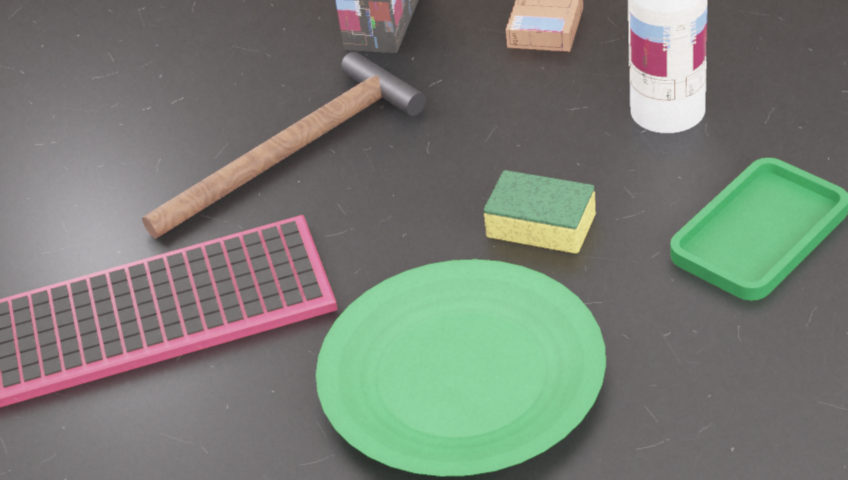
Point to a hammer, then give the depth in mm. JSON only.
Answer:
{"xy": [290, 140], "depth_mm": 1663}

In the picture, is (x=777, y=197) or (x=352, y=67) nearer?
(x=777, y=197)

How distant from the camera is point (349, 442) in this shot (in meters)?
1.362

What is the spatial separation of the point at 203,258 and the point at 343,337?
0.606 feet

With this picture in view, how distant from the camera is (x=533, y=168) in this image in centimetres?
162.4

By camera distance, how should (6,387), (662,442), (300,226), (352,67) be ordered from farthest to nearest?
(352,67) > (300,226) > (6,387) > (662,442)

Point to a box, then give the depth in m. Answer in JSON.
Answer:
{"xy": [543, 24], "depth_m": 1.756}

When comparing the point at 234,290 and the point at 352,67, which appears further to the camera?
the point at 352,67

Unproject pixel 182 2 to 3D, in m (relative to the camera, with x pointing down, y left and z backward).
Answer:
(-0.281, 0.286, -1.907)

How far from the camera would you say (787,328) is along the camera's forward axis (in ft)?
4.694

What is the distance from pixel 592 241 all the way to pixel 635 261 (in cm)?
4.9

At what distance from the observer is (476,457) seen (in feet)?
4.407

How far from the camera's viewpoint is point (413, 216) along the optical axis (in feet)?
5.218

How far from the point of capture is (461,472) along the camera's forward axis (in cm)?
132.6

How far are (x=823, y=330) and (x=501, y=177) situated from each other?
34.1 cm

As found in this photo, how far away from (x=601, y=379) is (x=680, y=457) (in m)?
0.097

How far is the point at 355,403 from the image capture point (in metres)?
1.404

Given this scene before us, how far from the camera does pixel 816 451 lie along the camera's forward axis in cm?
132.9

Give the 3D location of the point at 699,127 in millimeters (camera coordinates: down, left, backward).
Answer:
(-115, -281, -1643)
